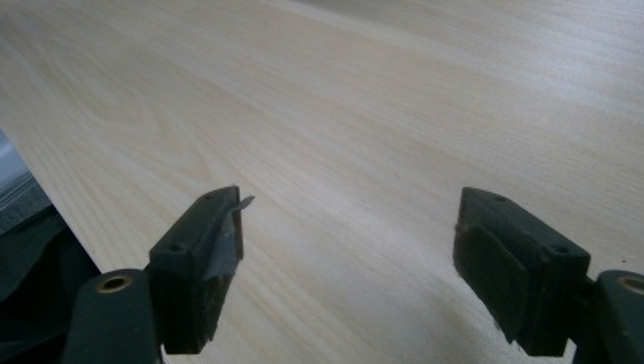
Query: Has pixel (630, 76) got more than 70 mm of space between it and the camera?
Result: Yep
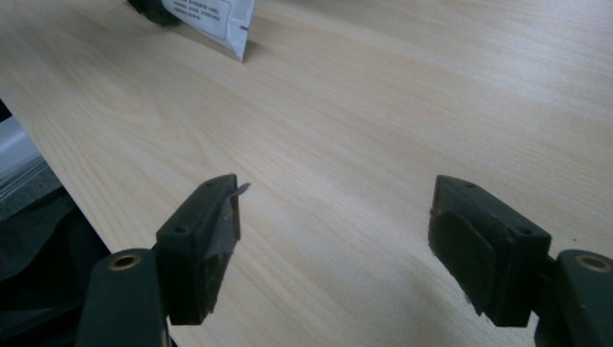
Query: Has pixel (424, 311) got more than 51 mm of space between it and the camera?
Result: Yep
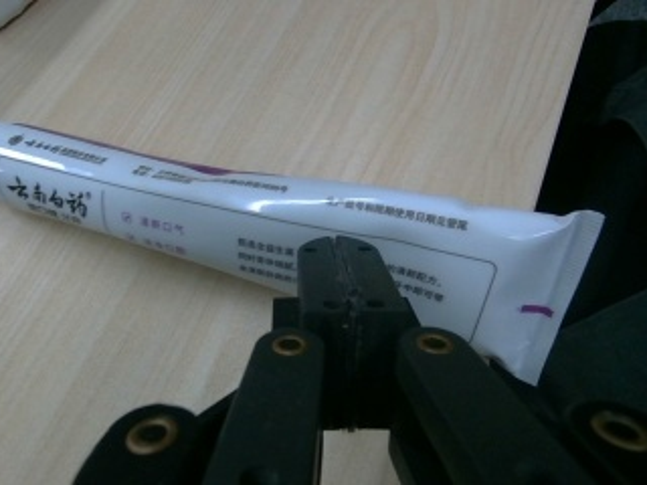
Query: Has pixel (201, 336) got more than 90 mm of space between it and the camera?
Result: Yep
